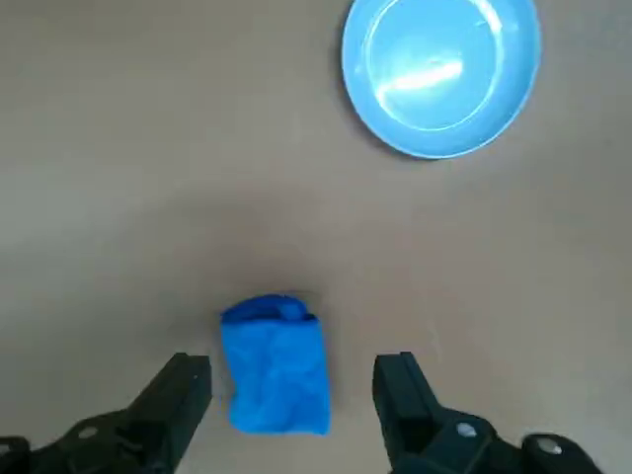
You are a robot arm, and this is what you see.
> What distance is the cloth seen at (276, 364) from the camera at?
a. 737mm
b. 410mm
b. 410mm
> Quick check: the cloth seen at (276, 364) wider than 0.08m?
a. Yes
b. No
a. Yes
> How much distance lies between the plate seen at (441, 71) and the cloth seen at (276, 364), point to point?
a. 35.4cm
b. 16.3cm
a. 35.4cm
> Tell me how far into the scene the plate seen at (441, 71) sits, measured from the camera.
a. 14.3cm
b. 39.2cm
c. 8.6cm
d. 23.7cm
b. 39.2cm
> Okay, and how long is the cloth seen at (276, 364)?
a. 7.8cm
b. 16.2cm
b. 16.2cm
